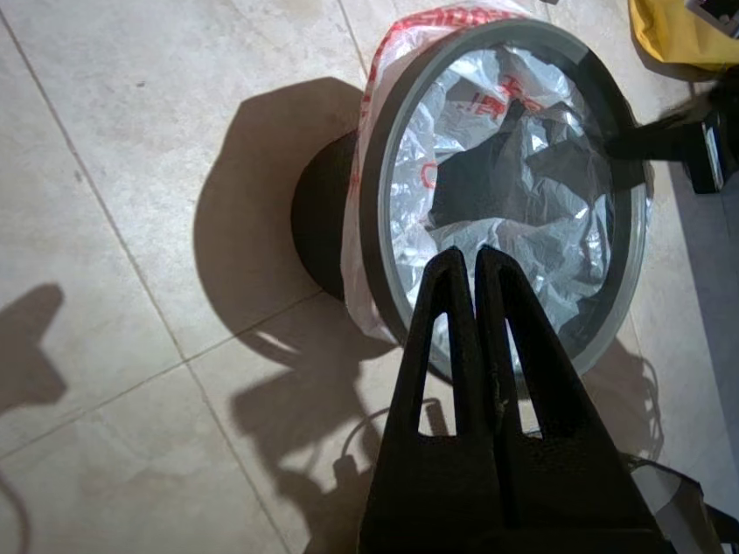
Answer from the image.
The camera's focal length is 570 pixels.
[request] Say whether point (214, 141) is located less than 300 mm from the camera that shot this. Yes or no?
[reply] No
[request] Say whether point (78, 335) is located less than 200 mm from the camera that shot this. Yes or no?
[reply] No
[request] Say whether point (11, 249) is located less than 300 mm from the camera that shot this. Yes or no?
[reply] No
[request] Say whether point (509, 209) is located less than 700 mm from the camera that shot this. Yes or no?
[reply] Yes
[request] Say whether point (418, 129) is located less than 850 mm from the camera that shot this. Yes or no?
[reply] Yes
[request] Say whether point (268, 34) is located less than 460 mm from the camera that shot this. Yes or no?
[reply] No
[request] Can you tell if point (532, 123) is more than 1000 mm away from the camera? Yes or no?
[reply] No
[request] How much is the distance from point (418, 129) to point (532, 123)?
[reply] 146 mm
